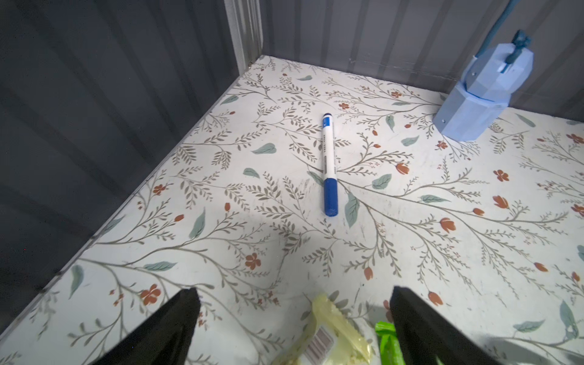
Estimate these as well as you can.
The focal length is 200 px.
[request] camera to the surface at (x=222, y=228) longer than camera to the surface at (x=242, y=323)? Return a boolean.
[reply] True
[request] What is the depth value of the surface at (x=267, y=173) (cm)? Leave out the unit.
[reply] 25.3
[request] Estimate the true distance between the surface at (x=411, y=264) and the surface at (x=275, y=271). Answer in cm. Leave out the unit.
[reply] 13.0
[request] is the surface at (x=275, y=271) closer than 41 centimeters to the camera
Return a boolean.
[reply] True
